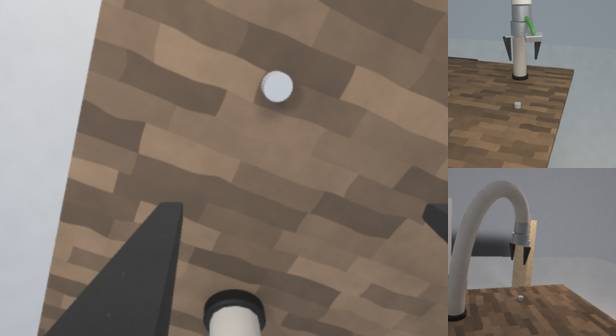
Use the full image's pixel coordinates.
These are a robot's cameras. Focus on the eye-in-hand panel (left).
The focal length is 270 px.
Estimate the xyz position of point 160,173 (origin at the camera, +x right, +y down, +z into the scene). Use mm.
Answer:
(-76, 7, 314)

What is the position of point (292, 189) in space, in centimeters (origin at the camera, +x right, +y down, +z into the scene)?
(8.0, 2.5, 32.8)

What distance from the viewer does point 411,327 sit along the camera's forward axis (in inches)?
17.13

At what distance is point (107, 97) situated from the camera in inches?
10.79

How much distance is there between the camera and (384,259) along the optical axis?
377mm

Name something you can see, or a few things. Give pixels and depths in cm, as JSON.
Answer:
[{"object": "cap", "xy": [277, 86], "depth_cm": 25.9}]

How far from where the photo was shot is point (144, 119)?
0.29 metres

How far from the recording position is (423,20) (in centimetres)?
25.7

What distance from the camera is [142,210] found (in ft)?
1.10

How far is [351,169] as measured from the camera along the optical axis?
31.9 cm

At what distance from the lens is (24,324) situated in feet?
5.24
